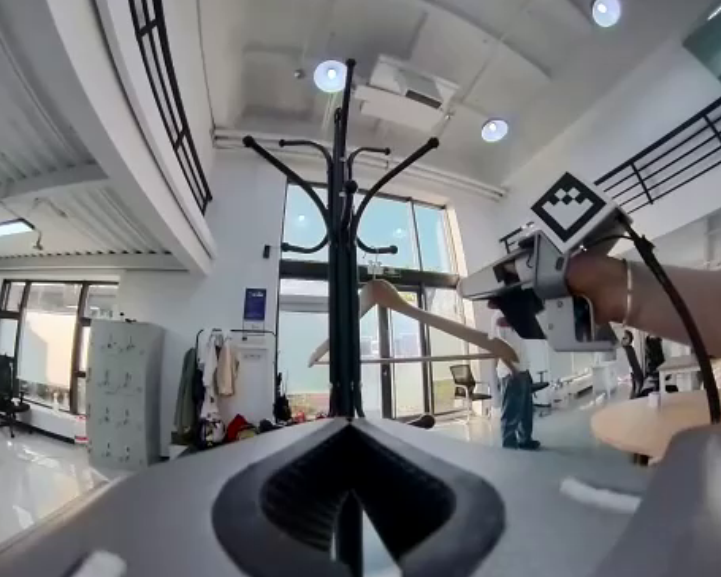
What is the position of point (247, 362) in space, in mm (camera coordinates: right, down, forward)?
(-1392, 915, 2699)

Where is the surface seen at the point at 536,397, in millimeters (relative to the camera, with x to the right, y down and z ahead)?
(3294, 1975, 3675)

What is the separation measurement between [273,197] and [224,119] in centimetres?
160.4

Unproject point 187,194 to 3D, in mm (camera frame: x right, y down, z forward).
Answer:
(-1678, -948, 1938)

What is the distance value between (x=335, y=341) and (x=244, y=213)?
3.657 m

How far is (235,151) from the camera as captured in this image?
3511mm

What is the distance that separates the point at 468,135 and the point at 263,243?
4.743m

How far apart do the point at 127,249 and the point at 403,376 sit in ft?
15.068

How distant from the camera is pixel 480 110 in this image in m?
3.915

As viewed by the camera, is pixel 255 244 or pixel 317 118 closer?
pixel 255 244

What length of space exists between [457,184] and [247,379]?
5.116 m

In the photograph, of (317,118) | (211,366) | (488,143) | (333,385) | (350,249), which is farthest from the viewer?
(488,143)

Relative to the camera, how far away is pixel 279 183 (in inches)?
146.94

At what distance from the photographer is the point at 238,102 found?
3.315 metres

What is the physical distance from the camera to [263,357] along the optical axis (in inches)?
110.06

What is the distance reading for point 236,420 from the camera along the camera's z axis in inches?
89.23

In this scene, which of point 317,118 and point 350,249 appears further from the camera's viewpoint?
point 317,118

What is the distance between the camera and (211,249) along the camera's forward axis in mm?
2819

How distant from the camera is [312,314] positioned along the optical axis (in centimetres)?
351.2

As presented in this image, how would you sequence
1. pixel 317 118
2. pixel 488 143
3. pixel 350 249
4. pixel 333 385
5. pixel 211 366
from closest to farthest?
1. pixel 333 385
2. pixel 350 249
3. pixel 211 366
4. pixel 317 118
5. pixel 488 143

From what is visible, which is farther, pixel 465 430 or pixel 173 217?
pixel 465 430

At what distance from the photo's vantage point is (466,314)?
4351 mm

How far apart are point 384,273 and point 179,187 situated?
3.177 meters
